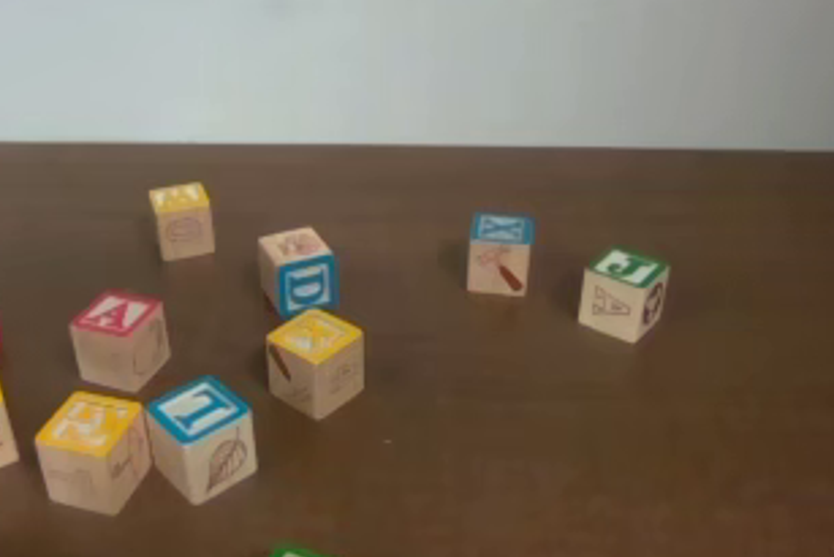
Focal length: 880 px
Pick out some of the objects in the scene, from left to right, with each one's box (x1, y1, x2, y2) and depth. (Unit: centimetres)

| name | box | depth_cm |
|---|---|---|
| wooden letter block | [35, 391, 152, 516] | 31.6 |
| wooden letter block | [71, 291, 171, 391] | 38.5 |
| wooden letter block | [147, 378, 258, 505] | 32.1 |
| wooden letter block | [149, 182, 215, 261] | 49.1 |
| wooden letter block | [258, 228, 340, 318] | 43.6 |
| wooden letter block | [266, 310, 364, 418] | 36.0 |
| wooden letter block | [467, 215, 535, 296] | 44.8 |
| wooden letter block | [579, 247, 668, 342] | 41.3 |

